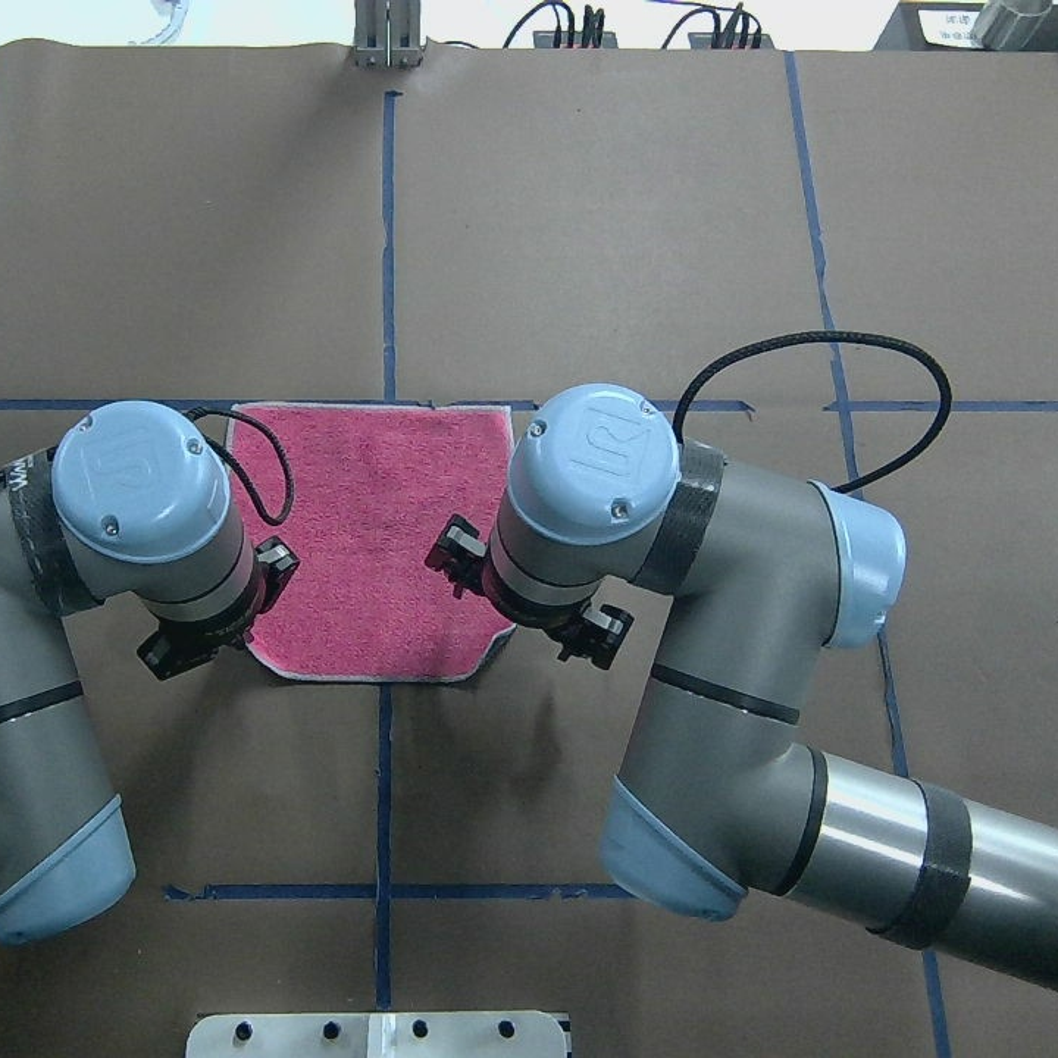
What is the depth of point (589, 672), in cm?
81.5
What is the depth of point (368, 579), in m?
0.835
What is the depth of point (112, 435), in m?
0.482
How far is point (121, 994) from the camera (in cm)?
73.1
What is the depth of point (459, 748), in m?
0.794
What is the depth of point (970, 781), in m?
0.790
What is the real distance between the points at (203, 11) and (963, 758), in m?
1.103
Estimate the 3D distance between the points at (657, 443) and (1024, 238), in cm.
70.9
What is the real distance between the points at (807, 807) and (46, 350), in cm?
72.7
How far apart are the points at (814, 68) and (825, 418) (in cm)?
39.3
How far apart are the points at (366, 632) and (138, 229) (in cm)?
44.8
